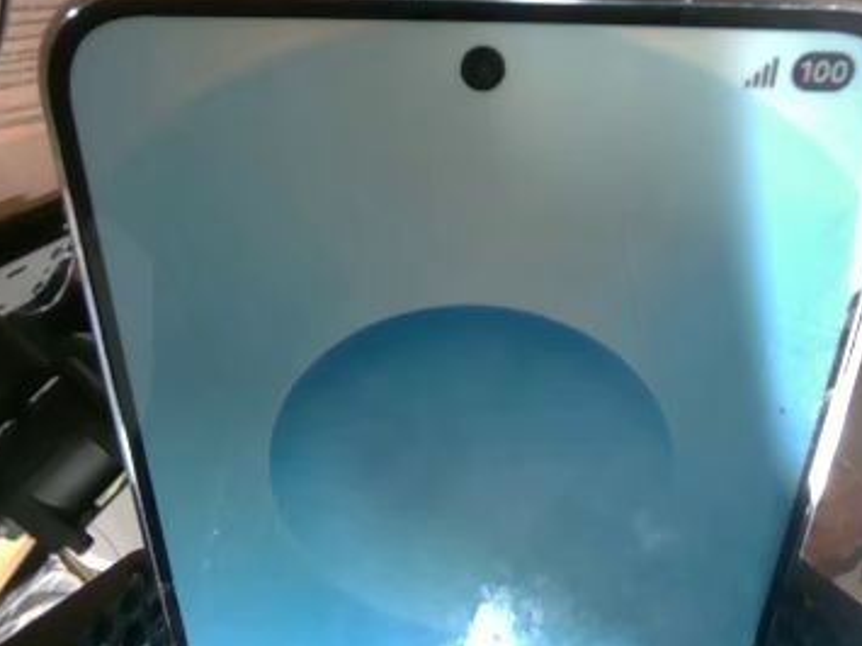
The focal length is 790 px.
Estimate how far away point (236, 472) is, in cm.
8.0
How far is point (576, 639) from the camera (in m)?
0.09
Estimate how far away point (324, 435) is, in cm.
7.8
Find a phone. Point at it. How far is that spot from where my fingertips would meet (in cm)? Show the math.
Where the fingertips would meet: pixel (459, 592), depth ≈ 9.5 cm
Phone: pixel (484, 227), depth ≈ 6.8 cm
Forward = object depth − fingertip depth = 6.8 − 9.5 = -2.7 cm
Right of the fingertips ≈ 0.2 cm
Down from the fingertips ≈ -4.1 cm
Straight-line distance = √(forward² + right² + down²) = √((-2.7)² + 0.2² + (-4.1)²) = 4.9 cm
